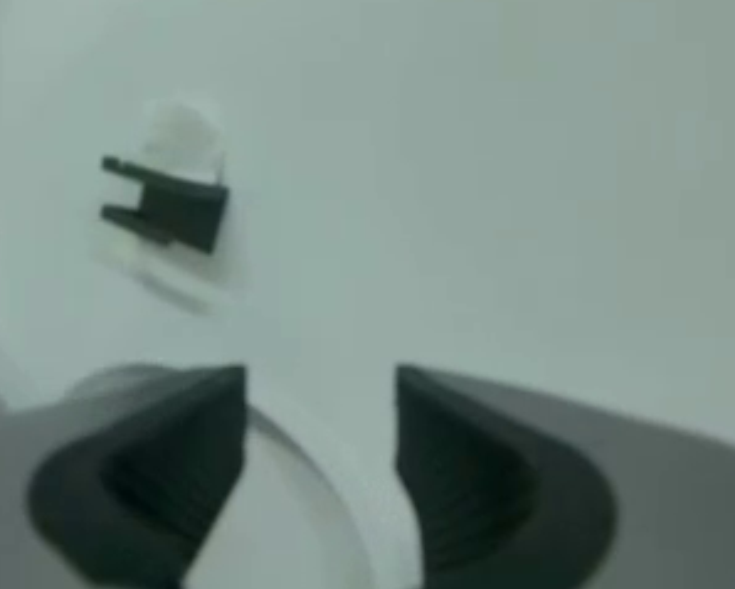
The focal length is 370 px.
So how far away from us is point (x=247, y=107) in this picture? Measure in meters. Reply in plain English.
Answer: Relative to the camera, point (x=247, y=107) sits at a depth of 0.441 m.
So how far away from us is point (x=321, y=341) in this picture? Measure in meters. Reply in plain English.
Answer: Relative to the camera, point (x=321, y=341) sits at a depth of 0.454 m.
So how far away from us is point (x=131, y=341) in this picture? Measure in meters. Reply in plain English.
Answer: Relative to the camera, point (x=131, y=341) sits at a depth of 0.544 m.
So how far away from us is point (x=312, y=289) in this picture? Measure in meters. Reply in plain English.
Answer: Relative to the camera, point (x=312, y=289) sits at a depth of 0.449 m.
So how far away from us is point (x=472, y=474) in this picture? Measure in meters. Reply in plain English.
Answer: Relative to the camera, point (x=472, y=474) sits at a depth of 0.090 m.
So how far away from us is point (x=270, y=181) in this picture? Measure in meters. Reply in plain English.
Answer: Relative to the camera, point (x=270, y=181) sits at a depth of 0.445 m.
